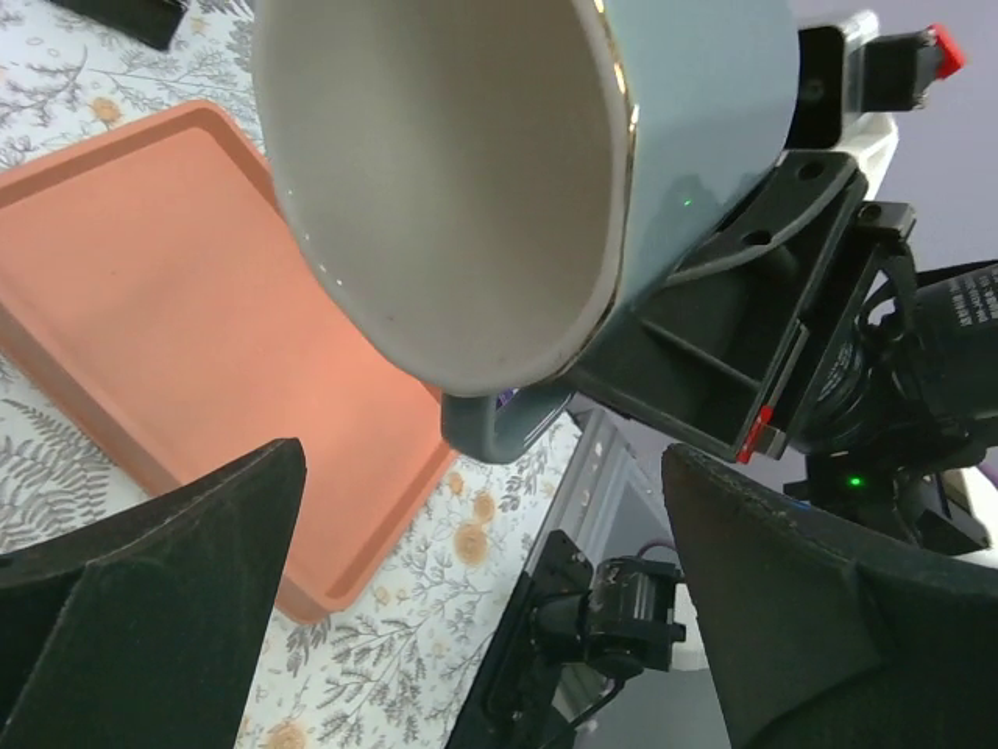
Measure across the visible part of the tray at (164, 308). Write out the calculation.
Real size ~ 33.5 cm
Edge pixels: (40, 159), (405, 524)
Size in pixels = sqrt((405 - 40)**2 + (524 - 159)**2) = 516 px
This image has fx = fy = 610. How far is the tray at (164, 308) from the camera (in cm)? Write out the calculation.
Distance = focal length * real size / size in pixels = 610 * 33.5 / 516 = 39.6 cm
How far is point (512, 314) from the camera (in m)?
0.12
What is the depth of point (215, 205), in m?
0.47
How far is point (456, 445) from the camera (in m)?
0.15
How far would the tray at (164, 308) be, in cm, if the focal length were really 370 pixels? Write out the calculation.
Distance = focal length * real size / size in pixels = 370 * 33.5 / 516 = 24.0 cm
